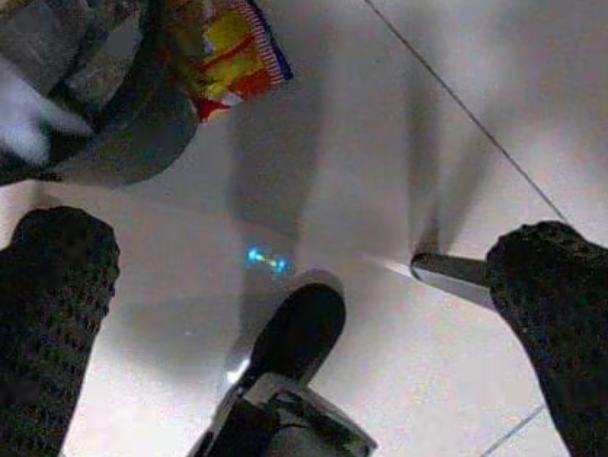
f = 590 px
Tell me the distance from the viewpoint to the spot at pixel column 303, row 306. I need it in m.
0.585 m

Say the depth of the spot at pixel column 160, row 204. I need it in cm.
60.6 cm

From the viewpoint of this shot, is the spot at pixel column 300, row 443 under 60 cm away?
Yes

